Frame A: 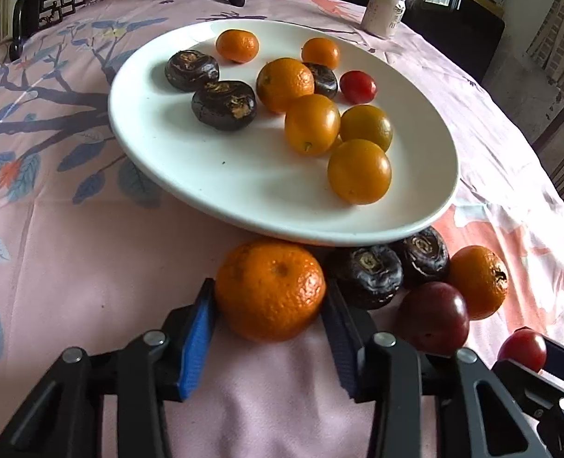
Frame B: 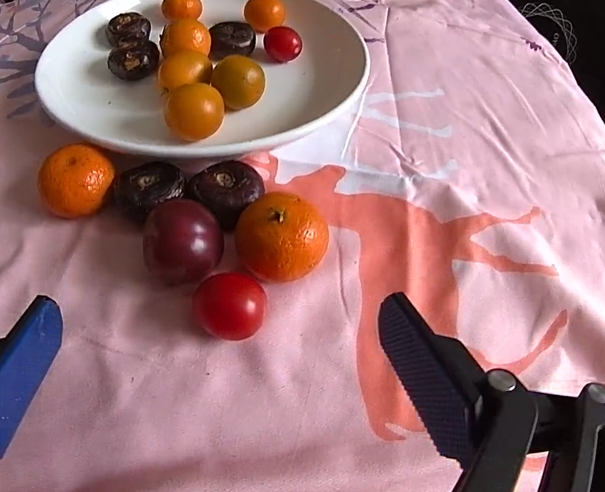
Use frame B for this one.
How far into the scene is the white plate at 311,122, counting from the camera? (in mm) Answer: 215
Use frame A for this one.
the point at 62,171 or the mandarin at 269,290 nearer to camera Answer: mandarin at 269,290
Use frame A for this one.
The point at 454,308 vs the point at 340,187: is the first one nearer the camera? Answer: Yep.
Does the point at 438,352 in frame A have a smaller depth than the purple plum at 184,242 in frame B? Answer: Yep.
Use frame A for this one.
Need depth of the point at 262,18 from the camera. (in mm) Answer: 328
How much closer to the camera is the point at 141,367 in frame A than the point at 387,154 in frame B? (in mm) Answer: 193
